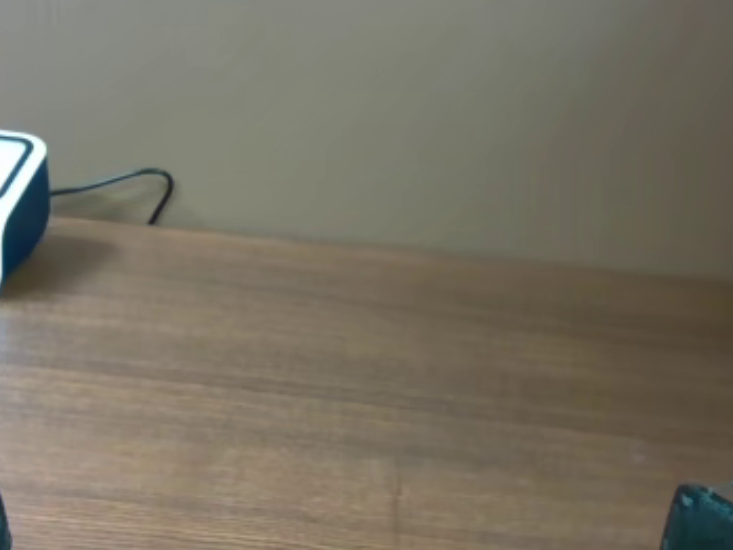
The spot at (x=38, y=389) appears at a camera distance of 39.3 centimetres.
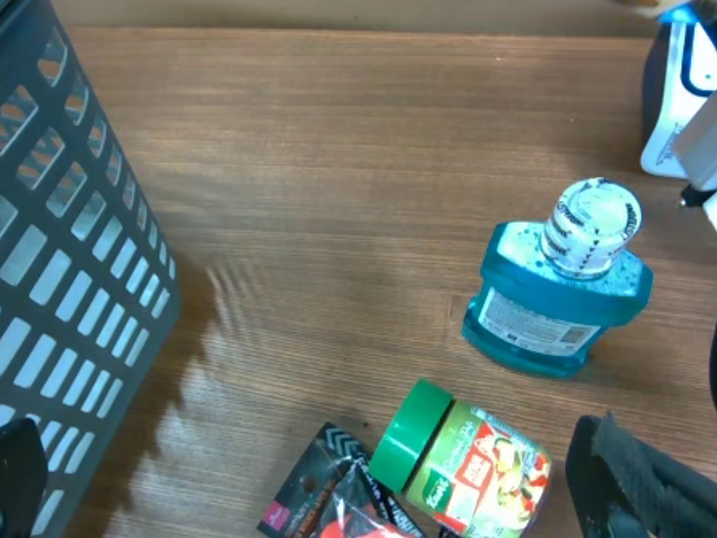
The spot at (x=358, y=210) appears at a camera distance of 43.6 centimetres.
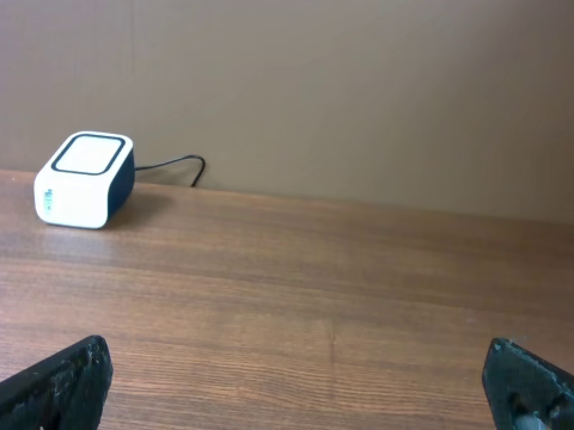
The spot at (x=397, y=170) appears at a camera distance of 62.0 centimetres.
